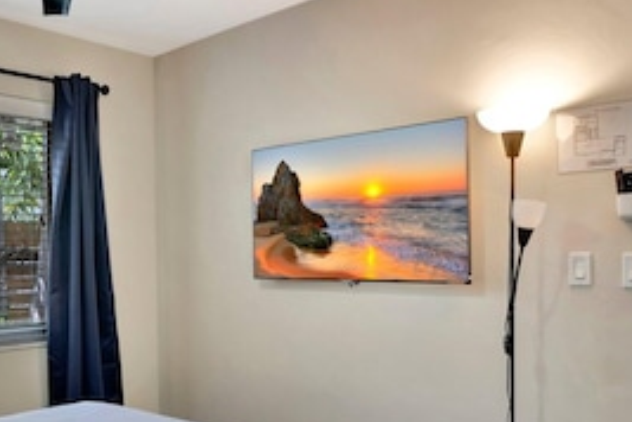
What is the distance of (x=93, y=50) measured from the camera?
12.0 ft

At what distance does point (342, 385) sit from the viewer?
10.3 ft

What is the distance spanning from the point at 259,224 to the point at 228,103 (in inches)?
27.8

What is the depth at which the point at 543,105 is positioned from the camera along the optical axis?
8.33 feet

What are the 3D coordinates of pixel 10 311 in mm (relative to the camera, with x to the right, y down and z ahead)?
(-1575, 516, 3261)

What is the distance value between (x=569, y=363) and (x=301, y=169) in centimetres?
145

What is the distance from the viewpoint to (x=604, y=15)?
2.47 meters

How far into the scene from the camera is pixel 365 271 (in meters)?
3.02

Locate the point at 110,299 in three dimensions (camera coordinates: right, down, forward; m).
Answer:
(-1.13, 0.48, 3.50)

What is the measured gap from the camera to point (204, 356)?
3.75 m

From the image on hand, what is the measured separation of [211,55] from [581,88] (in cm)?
200

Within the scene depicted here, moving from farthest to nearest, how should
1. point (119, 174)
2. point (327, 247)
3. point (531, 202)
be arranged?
point (119, 174) > point (327, 247) > point (531, 202)

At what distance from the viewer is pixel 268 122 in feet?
11.3

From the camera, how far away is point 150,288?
154 inches

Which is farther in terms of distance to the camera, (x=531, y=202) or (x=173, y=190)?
(x=173, y=190)

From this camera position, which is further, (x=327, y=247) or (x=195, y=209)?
(x=195, y=209)

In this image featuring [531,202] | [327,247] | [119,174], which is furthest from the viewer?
[119,174]

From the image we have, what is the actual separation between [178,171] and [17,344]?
4.33 ft

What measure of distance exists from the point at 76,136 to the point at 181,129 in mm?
651

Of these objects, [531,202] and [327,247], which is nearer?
[531,202]

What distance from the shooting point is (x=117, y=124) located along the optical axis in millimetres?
3778

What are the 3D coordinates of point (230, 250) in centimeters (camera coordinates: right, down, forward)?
(-48, 22, 361)

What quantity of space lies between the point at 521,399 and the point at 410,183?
954 mm
